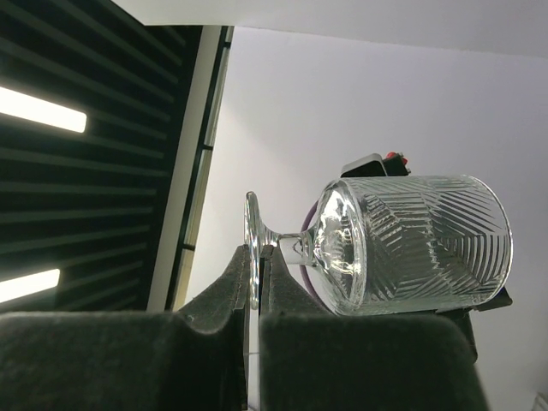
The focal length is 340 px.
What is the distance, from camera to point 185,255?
8.983ft

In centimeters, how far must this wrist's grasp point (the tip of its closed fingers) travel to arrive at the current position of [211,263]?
82.6

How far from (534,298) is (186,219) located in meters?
2.376

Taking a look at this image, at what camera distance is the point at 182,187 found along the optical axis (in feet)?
8.885

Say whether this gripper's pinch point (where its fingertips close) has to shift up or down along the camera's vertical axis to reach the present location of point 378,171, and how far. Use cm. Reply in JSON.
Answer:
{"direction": "up", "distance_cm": 5.4}

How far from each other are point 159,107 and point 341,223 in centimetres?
257.7

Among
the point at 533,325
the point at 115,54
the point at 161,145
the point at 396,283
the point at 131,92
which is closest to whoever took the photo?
the point at 396,283

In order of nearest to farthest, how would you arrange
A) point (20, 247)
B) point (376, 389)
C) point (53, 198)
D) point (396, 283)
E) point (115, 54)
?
point (376, 389), point (396, 283), point (20, 247), point (53, 198), point (115, 54)

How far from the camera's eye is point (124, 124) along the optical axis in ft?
7.089

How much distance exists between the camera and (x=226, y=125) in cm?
90.4

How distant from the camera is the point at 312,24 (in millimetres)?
785

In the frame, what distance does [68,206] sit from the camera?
1871mm

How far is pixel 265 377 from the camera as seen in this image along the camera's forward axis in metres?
0.030

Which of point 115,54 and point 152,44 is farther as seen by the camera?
point 152,44

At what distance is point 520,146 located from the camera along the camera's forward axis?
0.756m

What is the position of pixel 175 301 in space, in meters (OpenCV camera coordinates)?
(-0.836, 0.773, 2.756)

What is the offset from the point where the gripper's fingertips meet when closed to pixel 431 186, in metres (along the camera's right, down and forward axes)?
(0.079, -0.030, 0.008)

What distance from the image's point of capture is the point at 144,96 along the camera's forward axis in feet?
7.446

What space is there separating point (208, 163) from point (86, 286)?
1.230 metres

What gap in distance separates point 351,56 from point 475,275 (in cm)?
79.0

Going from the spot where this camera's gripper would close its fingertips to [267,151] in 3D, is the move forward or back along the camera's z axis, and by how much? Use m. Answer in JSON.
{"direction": "forward", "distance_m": 0.735}

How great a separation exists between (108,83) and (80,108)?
0.818ft

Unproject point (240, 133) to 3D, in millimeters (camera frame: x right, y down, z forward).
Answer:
(-97, -200, 897)

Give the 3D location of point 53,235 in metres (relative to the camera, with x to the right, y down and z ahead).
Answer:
(-1.221, 0.149, 1.817)

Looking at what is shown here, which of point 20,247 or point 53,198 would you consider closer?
point 20,247

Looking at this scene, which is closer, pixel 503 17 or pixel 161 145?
pixel 503 17

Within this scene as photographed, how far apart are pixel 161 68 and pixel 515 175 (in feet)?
7.560
